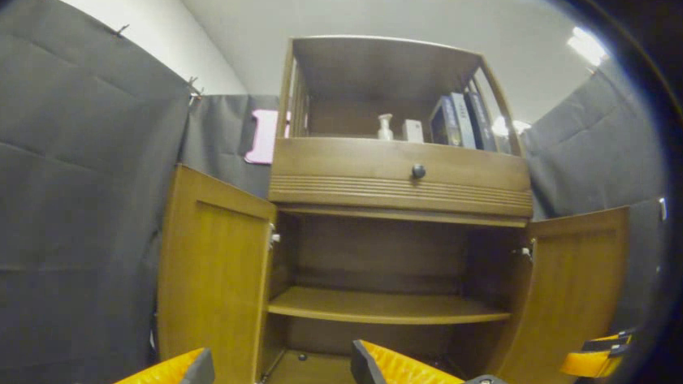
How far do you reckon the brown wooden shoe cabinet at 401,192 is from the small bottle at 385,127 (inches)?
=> 14.9
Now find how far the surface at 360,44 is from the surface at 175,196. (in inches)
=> 30.6
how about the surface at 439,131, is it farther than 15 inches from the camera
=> Yep
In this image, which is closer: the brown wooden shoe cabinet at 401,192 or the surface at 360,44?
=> brown wooden shoe cabinet at 401,192
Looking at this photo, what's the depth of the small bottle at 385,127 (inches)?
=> 31.9
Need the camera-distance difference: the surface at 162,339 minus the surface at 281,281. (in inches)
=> -17.1
